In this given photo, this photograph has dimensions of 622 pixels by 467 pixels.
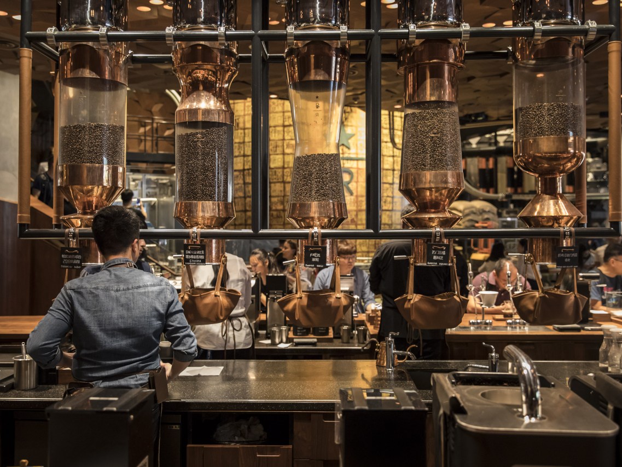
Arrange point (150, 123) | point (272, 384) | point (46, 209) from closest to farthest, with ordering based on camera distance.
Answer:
point (272, 384)
point (46, 209)
point (150, 123)

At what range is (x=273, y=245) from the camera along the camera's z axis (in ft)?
36.8

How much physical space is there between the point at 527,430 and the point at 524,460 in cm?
6

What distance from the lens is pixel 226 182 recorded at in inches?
68.6

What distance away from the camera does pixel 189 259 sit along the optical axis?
170cm

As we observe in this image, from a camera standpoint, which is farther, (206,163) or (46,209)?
(46,209)

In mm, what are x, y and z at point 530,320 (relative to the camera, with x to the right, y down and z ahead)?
(652, 259, 1765)

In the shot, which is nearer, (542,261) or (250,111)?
(542,261)

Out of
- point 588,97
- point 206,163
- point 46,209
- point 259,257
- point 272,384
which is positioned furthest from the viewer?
point 588,97

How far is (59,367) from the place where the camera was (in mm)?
2741

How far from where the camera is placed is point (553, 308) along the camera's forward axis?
1.73 m

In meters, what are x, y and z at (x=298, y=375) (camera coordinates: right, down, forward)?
(-0.06, 0.69, 2.87)

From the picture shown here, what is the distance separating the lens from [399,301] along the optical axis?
1.77 metres

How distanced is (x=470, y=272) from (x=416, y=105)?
167 cm

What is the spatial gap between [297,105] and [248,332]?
2859mm

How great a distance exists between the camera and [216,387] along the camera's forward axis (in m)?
2.65

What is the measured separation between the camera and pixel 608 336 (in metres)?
2.89

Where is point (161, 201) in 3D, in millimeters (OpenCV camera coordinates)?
(-2896, -626, 11446)

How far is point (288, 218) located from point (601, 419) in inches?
39.1

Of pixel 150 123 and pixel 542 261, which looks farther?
pixel 150 123

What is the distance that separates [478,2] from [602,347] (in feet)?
10.9

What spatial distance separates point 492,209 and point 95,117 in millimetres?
10557

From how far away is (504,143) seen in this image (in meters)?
12.4
